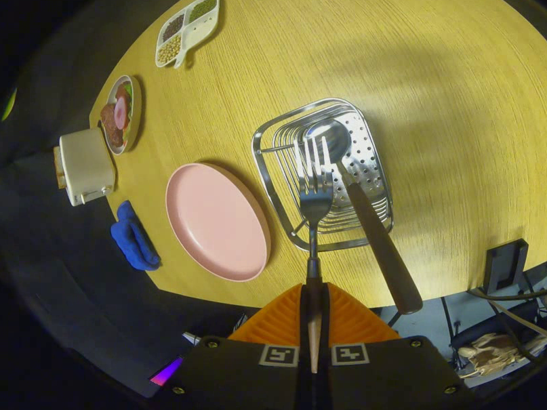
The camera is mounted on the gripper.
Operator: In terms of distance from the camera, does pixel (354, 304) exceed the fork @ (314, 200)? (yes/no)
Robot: No.
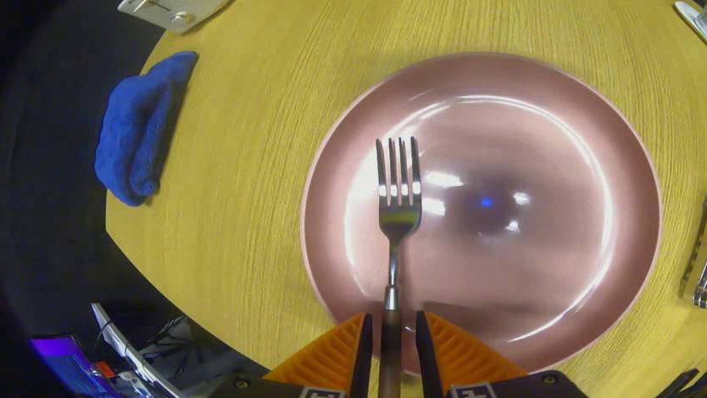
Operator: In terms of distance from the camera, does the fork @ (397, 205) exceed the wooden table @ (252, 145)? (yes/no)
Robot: No.
